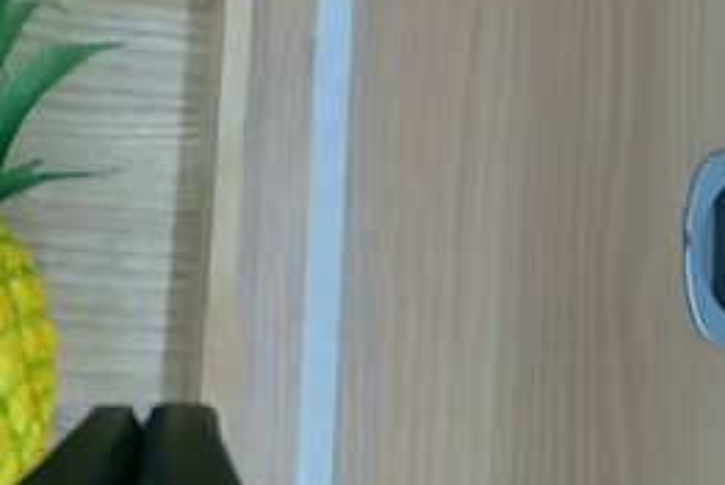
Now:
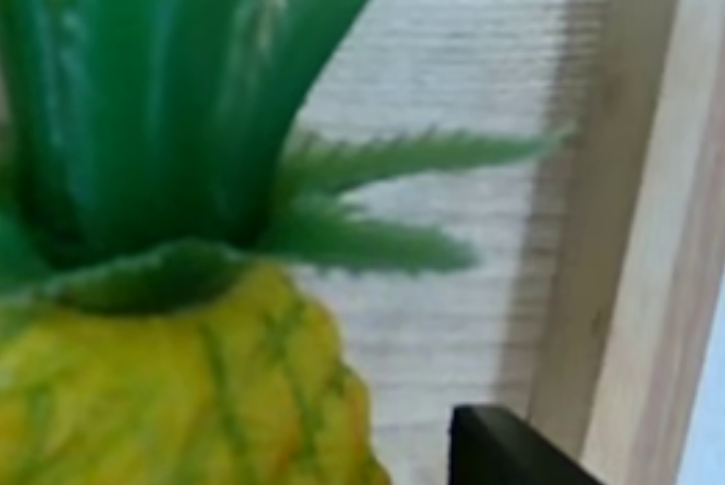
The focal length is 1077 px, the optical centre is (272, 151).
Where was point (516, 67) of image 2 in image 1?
[154, 176]
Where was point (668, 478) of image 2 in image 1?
[291, 436]
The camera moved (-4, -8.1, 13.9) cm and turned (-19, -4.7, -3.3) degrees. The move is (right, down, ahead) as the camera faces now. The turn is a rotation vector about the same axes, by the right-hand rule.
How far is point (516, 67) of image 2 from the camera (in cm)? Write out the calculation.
Same point in image 1: (154, 176)
Lens distortion: small
Without the rotation = (154, 176) rotated by (19, 4.7, 3.3) degrees = (249, -196)
Disparity in x = 249 − 516 = -267 px
Pixels from centre = 249 − 272 = -23 px
Depth = (focal length × move right − pixels from centre × move ahead) / disparity = (1077 × (-4) − (-23) × 13.9) / (-267) = (-4308 − (-319.7)) / (-267) = -3988.3 / (-267) = 14.9 cm
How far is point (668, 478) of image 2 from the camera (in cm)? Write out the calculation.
Same point in image 1: (291, 436)
Lens distortion: small
Without the rotation = (291, 436) rotated by (19, 4.7, 3.3) degrees = (373, 76)
Disparity in y = 76 − 478 = -402 px
Pixels from centre = 76 − 151 = -75 px
Depth = (focal length × move down − pixels from centre × move ahead) / disparity = (1077 × (-8.1) − (-75) × 13.9) / (-402) = (-8723.7 − (-1042.5)) / (-402) = -7681.2 / (-402) = 19.1 cm
